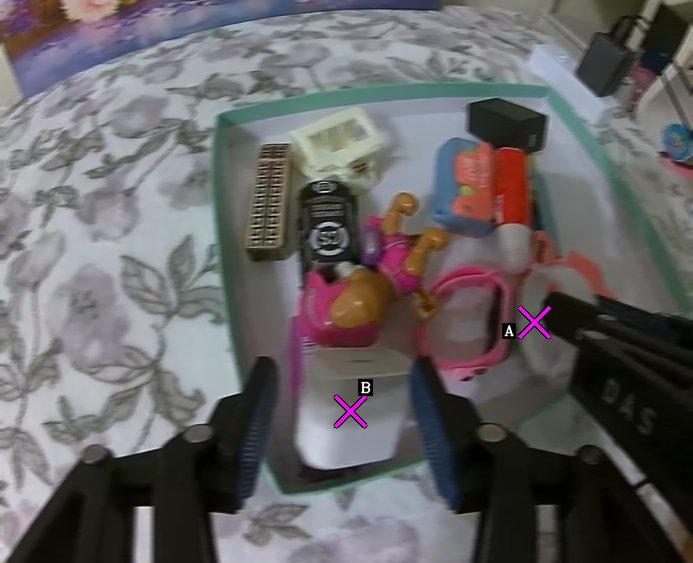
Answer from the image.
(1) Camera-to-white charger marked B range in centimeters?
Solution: Around 11.5 cm
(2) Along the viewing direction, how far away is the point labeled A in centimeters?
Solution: Around 15.8 cm
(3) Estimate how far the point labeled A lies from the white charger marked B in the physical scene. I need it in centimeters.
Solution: Around 10.3 cm
